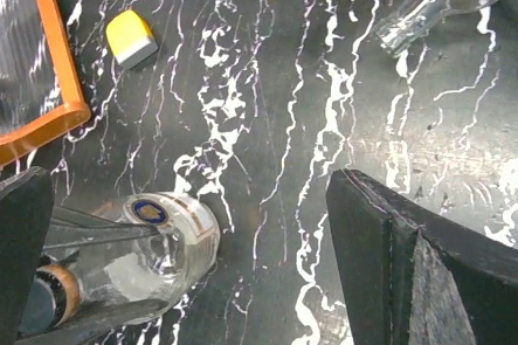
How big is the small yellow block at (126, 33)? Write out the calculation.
Physical span: about 5.4 cm
Endpoints: (116, 18), (143, 59)
Span in the image = sqrt((143 - 116)^2 + (59 - 18)^2) = 49 px
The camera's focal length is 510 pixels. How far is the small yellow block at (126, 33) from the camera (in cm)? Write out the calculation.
Distance from the camera = focal length * physical span / span in the image = 510 * 5.4 / 49 = 56.2 cm
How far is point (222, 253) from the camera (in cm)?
47.4
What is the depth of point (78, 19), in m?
0.592
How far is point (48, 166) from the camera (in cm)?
57.0
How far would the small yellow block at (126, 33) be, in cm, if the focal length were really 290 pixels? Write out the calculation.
Distance from the camera = focal length * physical span / span in the image = 290 * 5.4 / 49 = 32.0 cm
